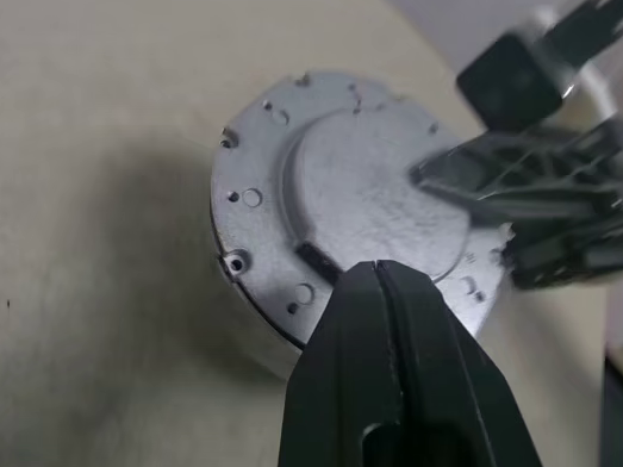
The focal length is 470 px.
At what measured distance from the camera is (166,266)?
175 millimetres

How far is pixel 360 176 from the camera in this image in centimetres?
13.4

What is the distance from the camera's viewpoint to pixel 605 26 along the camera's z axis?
17.2 cm

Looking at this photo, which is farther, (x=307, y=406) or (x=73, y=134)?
(x=73, y=134)

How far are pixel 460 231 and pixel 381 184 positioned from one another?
28 millimetres

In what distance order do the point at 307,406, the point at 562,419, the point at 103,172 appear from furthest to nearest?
the point at 562,419 > the point at 103,172 > the point at 307,406

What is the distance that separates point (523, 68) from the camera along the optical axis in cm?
17.9

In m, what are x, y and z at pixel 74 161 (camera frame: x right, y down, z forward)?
(-0.089, -0.027, 0.179)

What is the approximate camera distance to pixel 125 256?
0.167 meters

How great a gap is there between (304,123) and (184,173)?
87 mm

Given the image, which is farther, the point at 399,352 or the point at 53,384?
the point at 53,384

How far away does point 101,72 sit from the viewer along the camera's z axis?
0.724 feet

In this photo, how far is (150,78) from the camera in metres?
0.240

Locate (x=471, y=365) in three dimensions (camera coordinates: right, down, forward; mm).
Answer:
(22, 18, 63)

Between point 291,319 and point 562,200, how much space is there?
0.101m

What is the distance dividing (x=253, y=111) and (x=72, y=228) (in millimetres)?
75

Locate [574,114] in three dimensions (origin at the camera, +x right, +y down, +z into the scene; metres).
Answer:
(0.105, -0.047, 0.184)

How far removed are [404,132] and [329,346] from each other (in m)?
0.099

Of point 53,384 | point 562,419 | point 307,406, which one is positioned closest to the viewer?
point 307,406

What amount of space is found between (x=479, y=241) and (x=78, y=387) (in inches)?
4.84

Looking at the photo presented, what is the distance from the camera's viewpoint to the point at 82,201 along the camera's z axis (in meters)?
0.170

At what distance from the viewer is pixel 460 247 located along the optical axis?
0.445 feet

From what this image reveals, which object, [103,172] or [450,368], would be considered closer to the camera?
[450,368]
